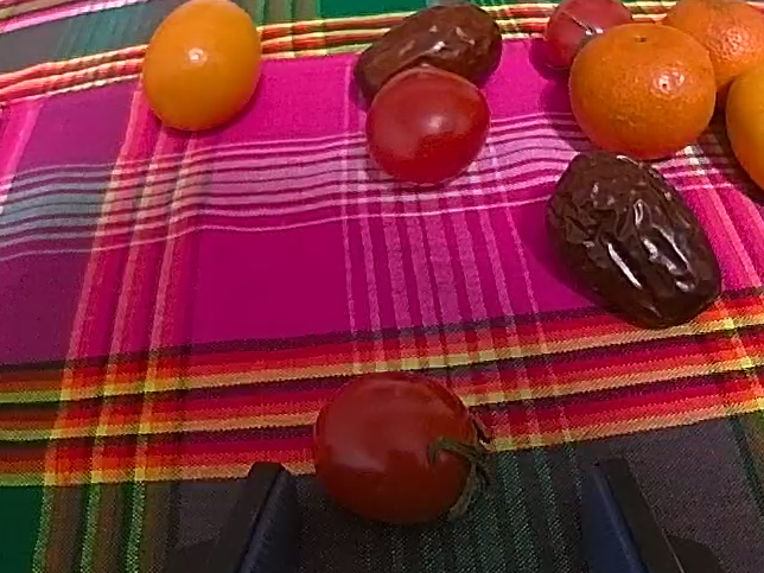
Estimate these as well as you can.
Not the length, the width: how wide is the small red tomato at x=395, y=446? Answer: ~2.7 centimetres
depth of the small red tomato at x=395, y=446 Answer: ~11.1 centimetres
